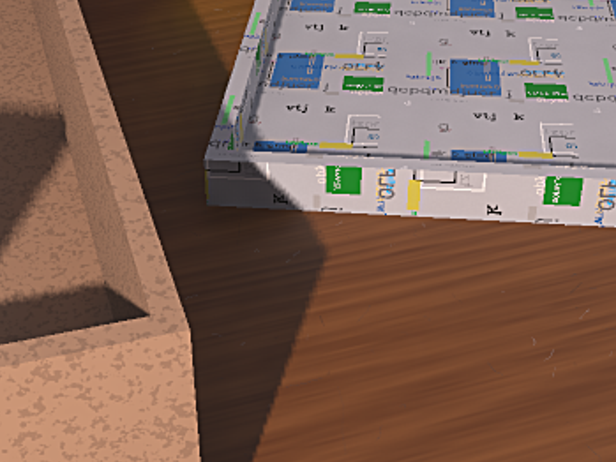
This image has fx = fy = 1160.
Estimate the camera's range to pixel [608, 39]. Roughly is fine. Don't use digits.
forty-nine centimetres
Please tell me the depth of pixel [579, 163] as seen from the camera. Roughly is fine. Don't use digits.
forty-one centimetres
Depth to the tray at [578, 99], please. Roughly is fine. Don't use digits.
forty-four centimetres
